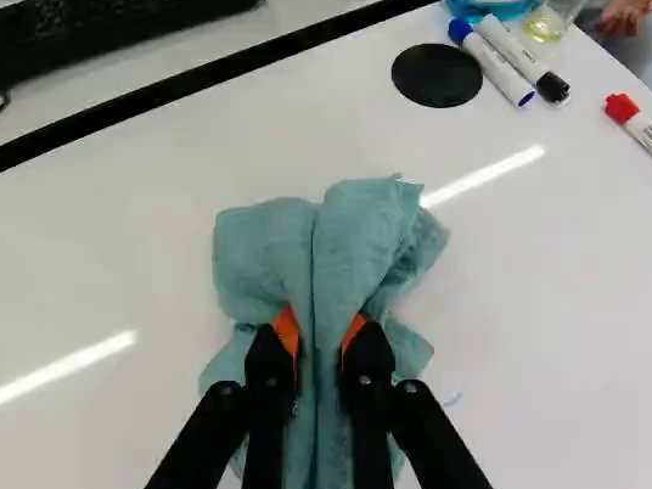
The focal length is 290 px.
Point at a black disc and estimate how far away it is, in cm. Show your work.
Location: (438, 77)
Edges: (392, 76), (482, 76)
Apparent span = 482 - 392 = 90 px
Real span ≈ 9.0 cm
Depth = focal length * real span / apparent span = 290 * 9.0 / 90 = 29.0 cm
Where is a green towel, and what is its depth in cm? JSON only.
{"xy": [338, 257], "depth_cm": 13.2}
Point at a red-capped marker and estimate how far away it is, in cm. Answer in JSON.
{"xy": [619, 107], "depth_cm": 26.1}
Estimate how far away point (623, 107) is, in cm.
25.9
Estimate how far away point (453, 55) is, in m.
0.299
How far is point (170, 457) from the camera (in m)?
0.097
